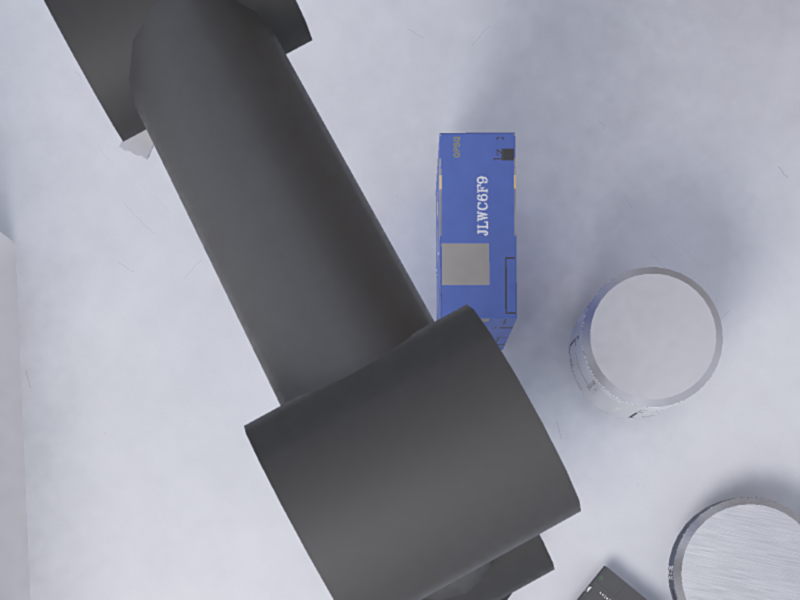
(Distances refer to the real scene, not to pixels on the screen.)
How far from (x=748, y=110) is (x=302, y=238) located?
579 mm

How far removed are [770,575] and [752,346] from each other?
0.134 metres

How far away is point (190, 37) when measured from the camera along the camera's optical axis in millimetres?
844

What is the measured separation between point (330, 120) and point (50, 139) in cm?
16.2

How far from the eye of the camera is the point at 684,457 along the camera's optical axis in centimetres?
127.9

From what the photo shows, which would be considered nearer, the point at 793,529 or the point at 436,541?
the point at 436,541

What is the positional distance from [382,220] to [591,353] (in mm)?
178

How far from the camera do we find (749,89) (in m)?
1.302

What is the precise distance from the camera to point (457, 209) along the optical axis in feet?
3.655

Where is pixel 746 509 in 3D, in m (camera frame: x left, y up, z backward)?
(-0.191, -0.116, -1.240)

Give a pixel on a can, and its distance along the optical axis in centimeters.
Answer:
(645, 343), 117.6 centimeters

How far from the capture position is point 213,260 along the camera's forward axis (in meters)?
0.814

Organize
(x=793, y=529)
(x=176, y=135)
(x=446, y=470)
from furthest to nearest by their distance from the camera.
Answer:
(x=793, y=529)
(x=176, y=135)
(x=446, y=470)

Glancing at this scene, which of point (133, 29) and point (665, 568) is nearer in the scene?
point (133, 29)

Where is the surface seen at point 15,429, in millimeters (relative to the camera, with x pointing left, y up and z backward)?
(215, -72, -1257)

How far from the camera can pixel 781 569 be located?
123.7 centimetres

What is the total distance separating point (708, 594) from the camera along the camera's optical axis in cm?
123.5

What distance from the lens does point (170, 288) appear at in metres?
1.291
